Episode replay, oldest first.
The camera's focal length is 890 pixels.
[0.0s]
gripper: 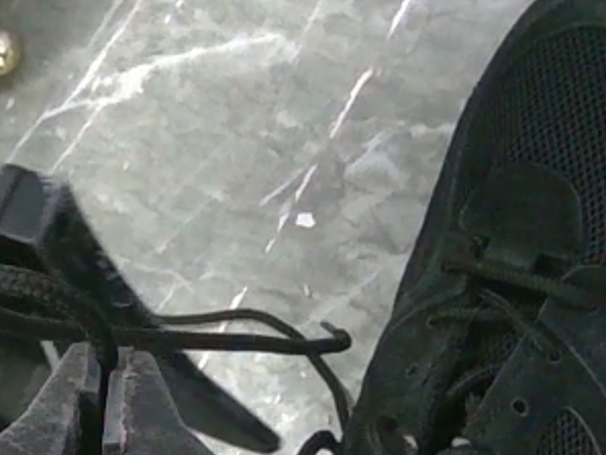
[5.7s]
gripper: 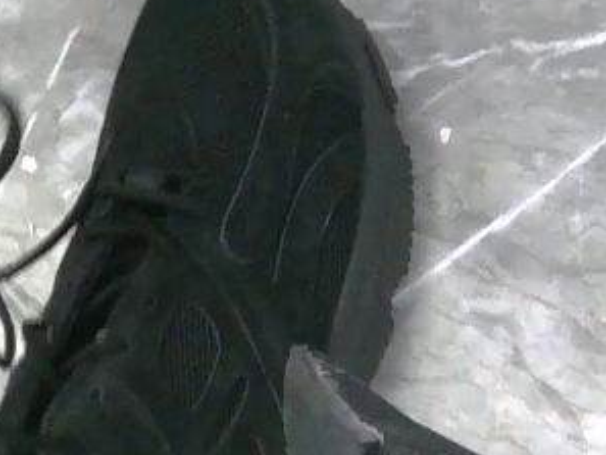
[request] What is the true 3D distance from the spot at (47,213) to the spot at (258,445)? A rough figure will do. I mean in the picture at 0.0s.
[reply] Approx. 11cm.
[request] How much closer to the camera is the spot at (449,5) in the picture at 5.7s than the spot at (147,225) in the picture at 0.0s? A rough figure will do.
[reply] 10cm.
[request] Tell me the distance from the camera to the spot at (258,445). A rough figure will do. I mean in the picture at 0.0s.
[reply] Approx. 28cm.
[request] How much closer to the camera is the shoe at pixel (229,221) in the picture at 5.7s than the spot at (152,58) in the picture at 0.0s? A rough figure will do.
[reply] 16cm.
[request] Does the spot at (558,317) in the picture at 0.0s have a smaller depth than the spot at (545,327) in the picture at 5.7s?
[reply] Yes.
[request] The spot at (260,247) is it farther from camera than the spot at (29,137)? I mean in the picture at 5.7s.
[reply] No.
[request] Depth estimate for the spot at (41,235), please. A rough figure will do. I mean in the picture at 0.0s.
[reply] Approx. 21cm.
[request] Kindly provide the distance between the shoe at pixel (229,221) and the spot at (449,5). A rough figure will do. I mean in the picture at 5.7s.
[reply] Approx. 11cm.
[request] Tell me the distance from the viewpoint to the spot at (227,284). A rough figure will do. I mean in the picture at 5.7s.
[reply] Approx. 26cm.
